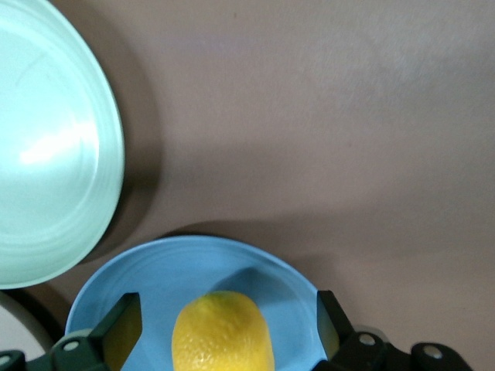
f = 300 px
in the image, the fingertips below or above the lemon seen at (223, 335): above
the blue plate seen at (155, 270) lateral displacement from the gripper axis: 5.3 cm to the left
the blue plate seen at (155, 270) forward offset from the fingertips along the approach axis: 4.3 cm
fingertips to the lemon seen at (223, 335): 2.3 cm
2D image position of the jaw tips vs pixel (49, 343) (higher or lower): higher
